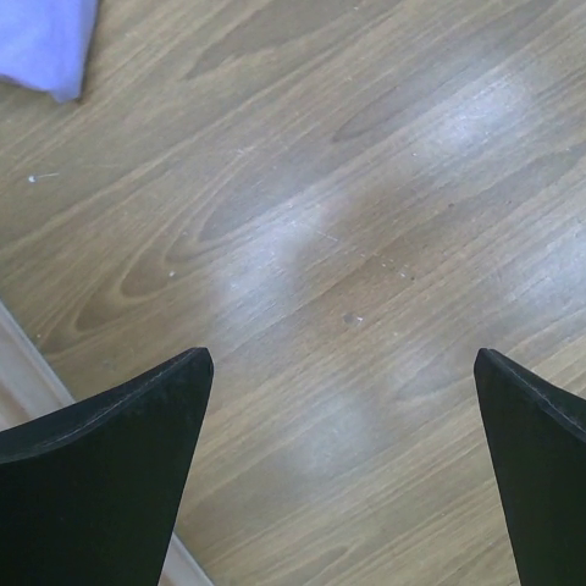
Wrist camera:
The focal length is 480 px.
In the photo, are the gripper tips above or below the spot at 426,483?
Above

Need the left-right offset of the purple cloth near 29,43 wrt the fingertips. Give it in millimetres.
155 left

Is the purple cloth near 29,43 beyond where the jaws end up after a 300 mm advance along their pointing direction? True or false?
False

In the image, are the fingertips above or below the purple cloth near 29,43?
Below

